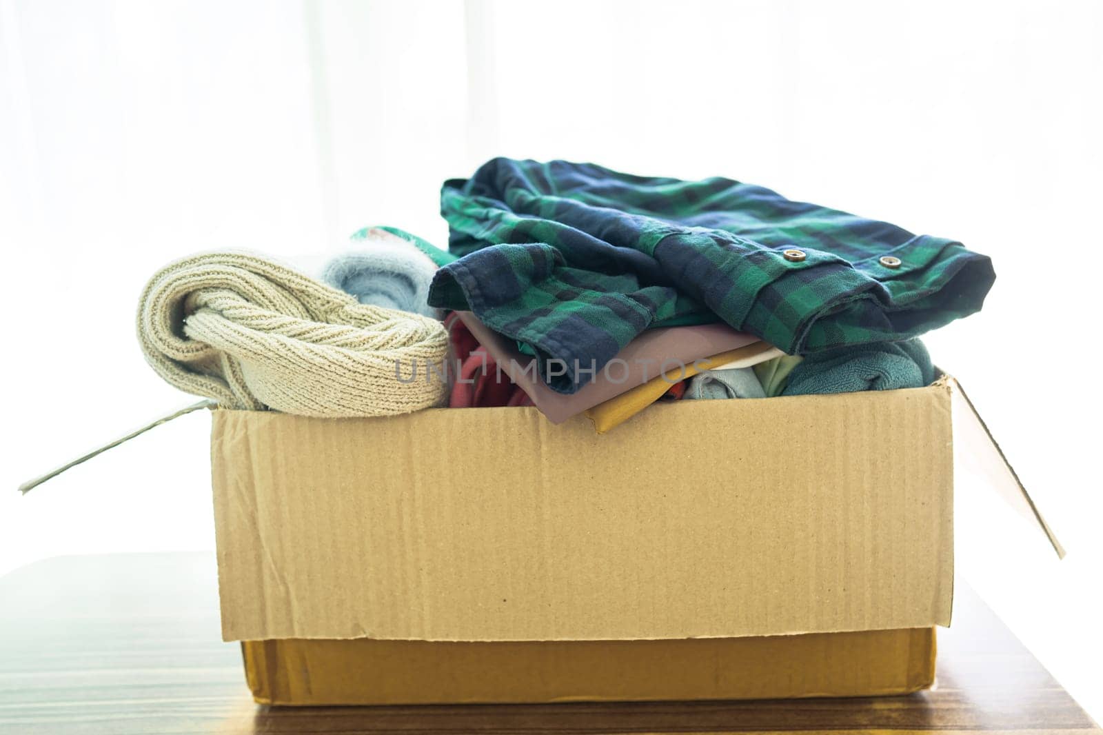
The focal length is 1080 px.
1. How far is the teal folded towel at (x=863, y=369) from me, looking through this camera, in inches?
23.6 in or so.
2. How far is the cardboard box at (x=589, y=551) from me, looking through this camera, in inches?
23.5 in or so.
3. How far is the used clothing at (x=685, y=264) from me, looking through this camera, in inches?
24.1 in or so.
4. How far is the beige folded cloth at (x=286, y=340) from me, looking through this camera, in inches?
22.6 in or so.
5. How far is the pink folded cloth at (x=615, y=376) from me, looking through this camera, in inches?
22.7 in or so.
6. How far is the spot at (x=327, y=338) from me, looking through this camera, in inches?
23.1 in or so.
